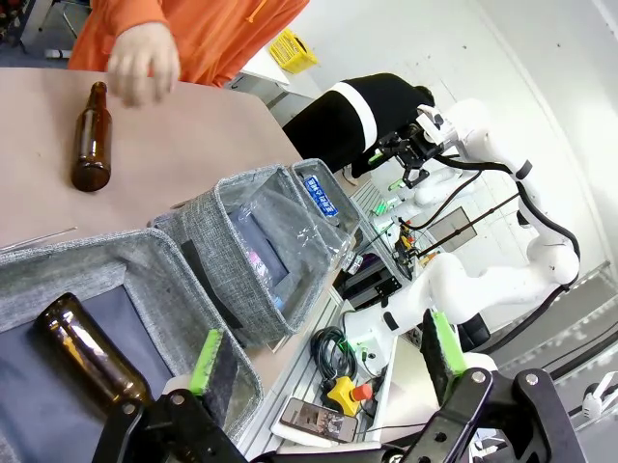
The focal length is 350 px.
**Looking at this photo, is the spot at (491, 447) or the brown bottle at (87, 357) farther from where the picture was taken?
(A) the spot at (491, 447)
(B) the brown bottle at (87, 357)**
(A)

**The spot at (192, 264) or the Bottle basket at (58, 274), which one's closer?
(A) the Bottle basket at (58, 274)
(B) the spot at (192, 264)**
(A)

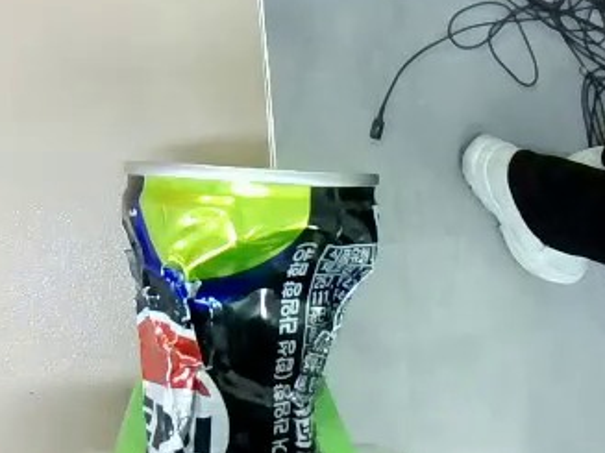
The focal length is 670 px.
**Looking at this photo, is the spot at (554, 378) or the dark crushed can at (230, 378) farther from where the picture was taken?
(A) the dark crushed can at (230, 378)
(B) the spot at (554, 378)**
(B)

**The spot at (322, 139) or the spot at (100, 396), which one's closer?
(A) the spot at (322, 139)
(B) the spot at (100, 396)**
(B)

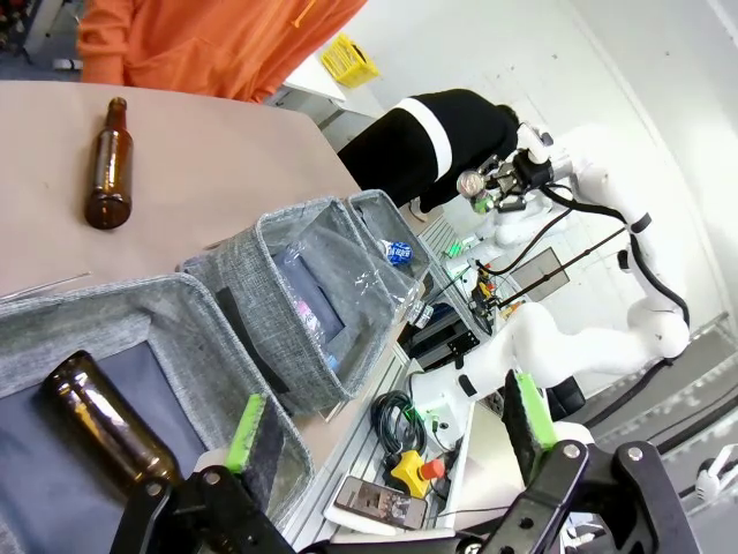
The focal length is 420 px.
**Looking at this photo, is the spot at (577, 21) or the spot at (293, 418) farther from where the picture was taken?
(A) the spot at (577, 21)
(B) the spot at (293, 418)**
(A)

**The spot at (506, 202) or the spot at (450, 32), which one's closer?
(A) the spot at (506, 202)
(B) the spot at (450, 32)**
(A)

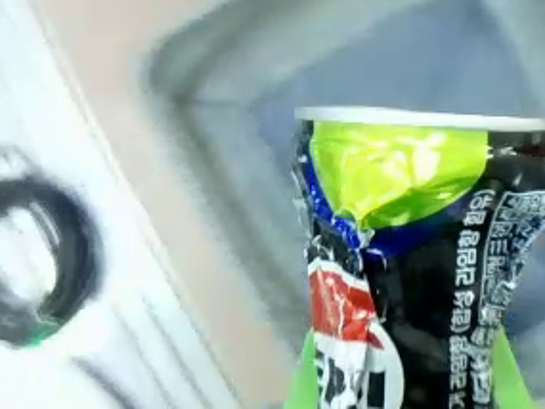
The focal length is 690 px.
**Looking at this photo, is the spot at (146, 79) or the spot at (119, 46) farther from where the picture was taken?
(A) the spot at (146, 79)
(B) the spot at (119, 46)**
(B)

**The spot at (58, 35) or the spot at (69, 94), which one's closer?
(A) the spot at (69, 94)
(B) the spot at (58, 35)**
(B)

